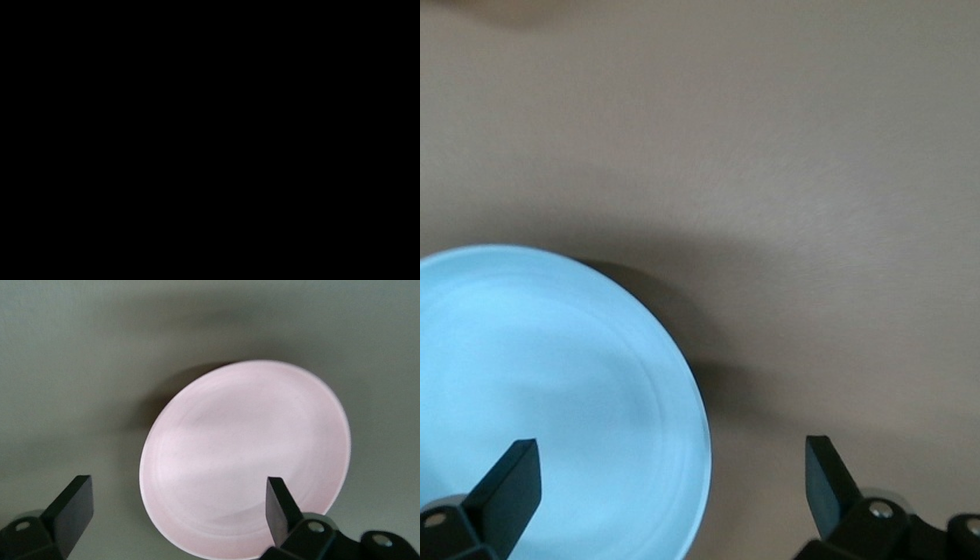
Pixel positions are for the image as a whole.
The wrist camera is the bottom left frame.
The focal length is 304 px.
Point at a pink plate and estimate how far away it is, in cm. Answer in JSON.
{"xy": [246, 456], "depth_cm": 30.0}
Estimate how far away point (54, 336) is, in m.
0.239
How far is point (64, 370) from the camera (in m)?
0.248
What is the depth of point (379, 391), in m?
0.312
